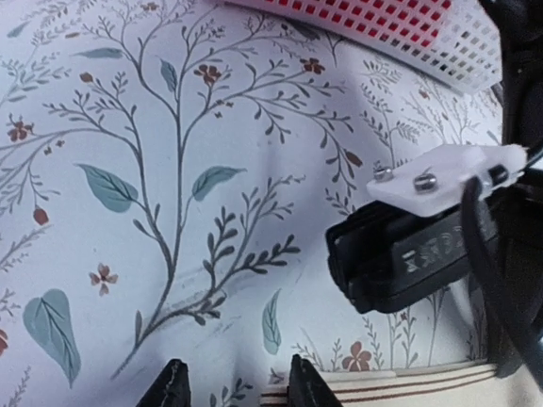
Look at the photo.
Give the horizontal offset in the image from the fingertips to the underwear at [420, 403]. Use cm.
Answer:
8 cm to the right
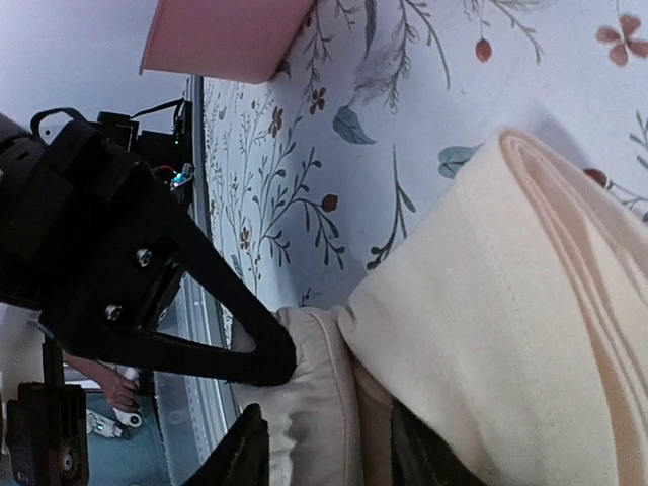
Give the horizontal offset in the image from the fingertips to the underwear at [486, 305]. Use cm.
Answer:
3 cm to the right
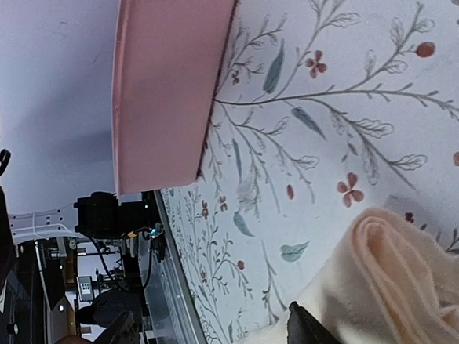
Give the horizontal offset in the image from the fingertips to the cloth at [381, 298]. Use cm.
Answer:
6 cm to the right
